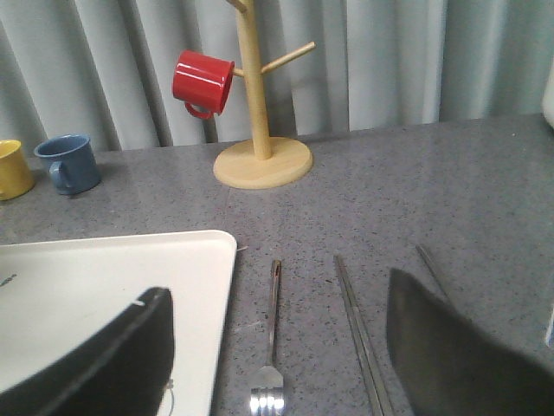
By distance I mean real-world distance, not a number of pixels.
- From the point at [82, 58], how far is the point at [450, 207]? No need to be exact.
- 60cm
- From the point at [492, 177], how far is the point at [147, 18]? No need to be exact.
- 53cm
- From the point at [44, 152], how far is the point at [106, 122]? No need to be exact.
- 15cm
- Between the point at [147, 18] and the point at [106, 122], what's closest to the camera?
- the point at [147, 18]
- I need to know if the point at [82, 58] is closer than 40cm to the camera.
- no
- Looking at this photo, what's the depth of the point at [450, 207]? No need to be exact.
- 50cm
- The point at [68, 193] is how far from the camera? No need to be exact.
- 62cm
